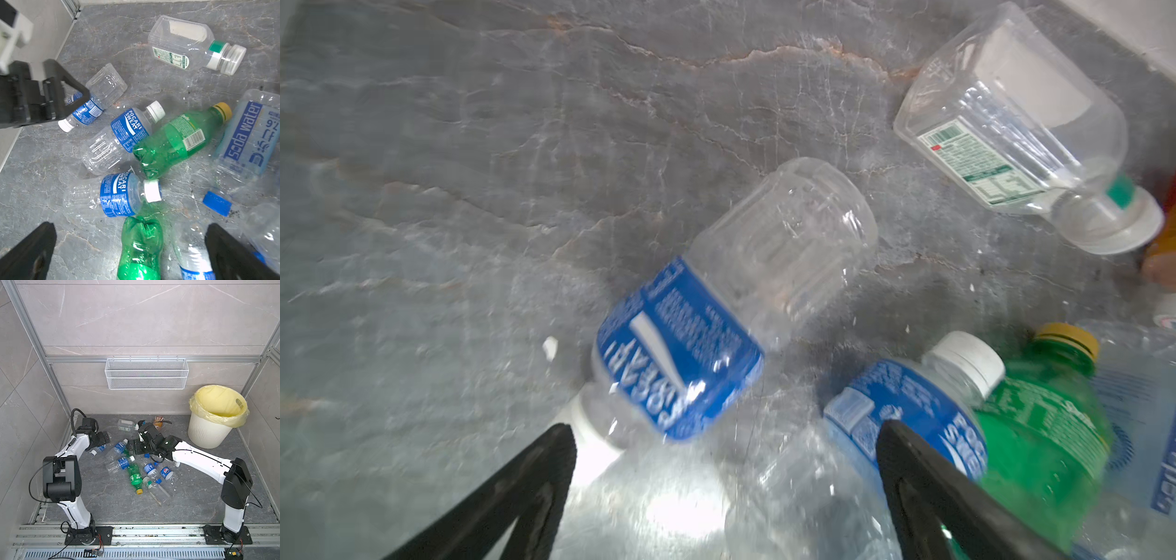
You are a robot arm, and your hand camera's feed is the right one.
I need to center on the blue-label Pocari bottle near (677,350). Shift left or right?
left
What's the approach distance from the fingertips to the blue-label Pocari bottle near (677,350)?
approx. 0.029 m
